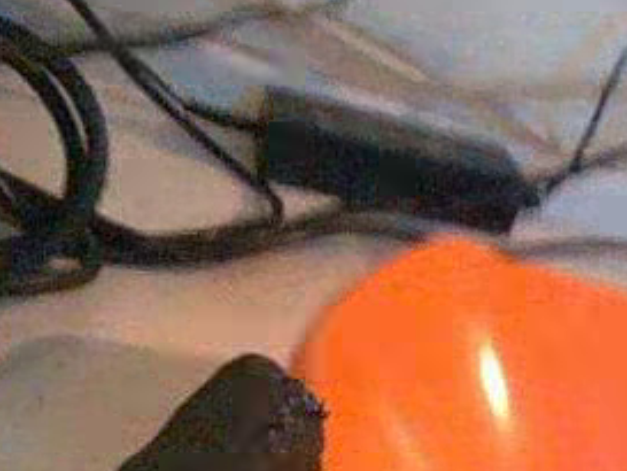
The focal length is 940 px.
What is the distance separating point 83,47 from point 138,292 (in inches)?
7.20

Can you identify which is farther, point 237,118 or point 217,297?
point 237,118

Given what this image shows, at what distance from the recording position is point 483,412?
257 mm

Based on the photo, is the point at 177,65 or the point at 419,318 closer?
the point at 419,318

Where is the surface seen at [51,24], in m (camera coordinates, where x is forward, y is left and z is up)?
(0.485, 0.123, 0.099)

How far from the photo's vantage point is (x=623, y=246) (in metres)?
0.514

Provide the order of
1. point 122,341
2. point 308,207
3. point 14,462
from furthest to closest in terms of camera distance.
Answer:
point 308,207 → point 122,341 → point 14,462

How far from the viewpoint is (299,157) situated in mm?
460

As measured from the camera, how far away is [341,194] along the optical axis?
46.3 cm

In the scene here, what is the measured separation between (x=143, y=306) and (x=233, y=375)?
234 millimetres

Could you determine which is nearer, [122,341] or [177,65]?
[122,341]

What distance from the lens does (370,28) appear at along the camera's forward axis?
49.8cm

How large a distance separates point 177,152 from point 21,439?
229 millimetres

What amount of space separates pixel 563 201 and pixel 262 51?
0.181 meters

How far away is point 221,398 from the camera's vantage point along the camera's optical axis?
0.091 metres

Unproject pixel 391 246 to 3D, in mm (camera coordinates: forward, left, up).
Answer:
(429, -36, -6)

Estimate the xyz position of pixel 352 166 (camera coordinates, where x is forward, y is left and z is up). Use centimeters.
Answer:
(46.2, -2.0, 3.2)

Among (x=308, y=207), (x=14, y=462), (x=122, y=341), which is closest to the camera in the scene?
(x=14, y=462)

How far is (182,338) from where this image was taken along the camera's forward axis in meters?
0.314

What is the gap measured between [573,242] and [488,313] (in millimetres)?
257

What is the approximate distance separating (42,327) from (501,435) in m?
0.144

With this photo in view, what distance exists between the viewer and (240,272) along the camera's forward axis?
0.369m

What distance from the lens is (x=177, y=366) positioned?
0.980 ft
